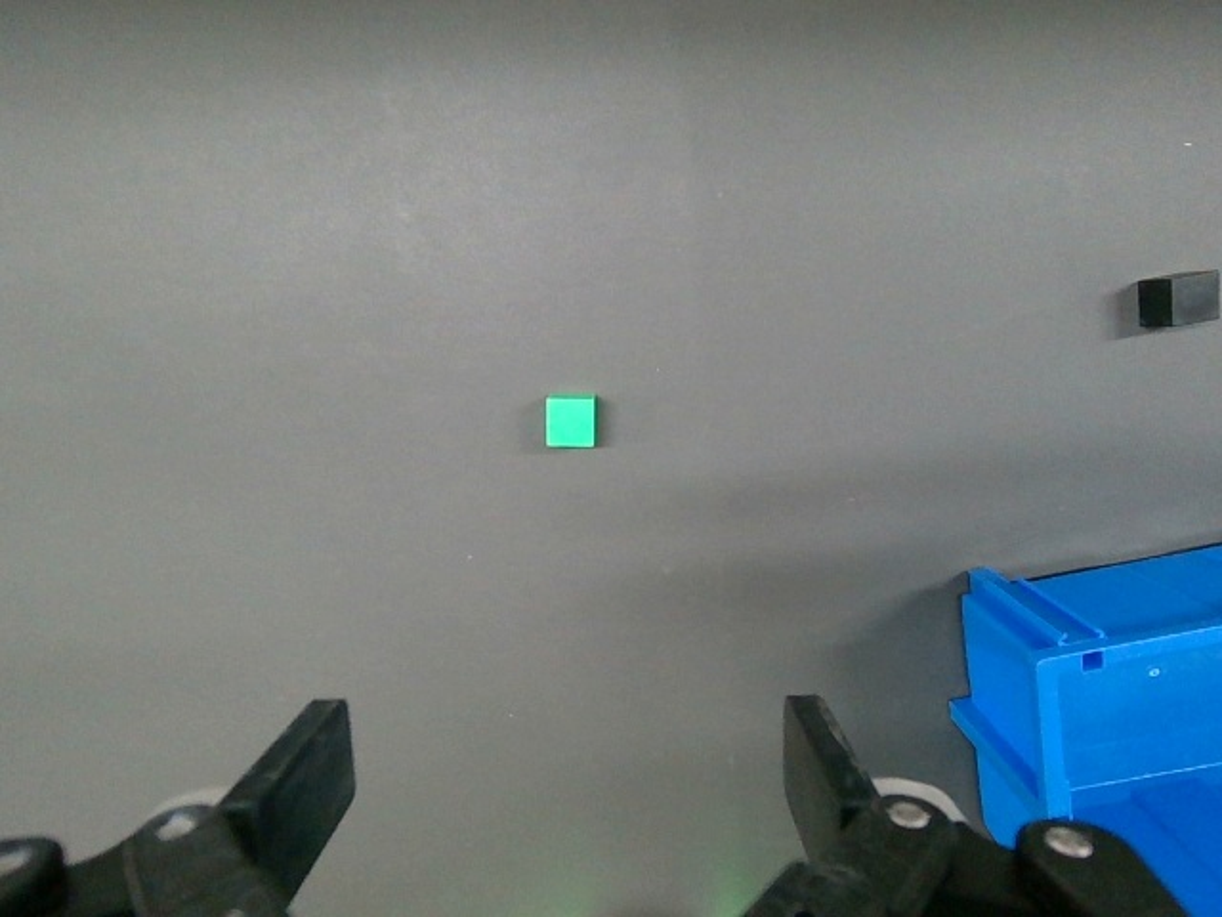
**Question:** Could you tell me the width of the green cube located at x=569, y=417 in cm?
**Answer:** 3.6cm

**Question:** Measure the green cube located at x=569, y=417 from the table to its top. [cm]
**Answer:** 2.2cm

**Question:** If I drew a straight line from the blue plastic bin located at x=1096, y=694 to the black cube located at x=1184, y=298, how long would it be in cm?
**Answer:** 32.4cm

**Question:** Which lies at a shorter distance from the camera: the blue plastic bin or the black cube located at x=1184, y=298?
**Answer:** the black cube

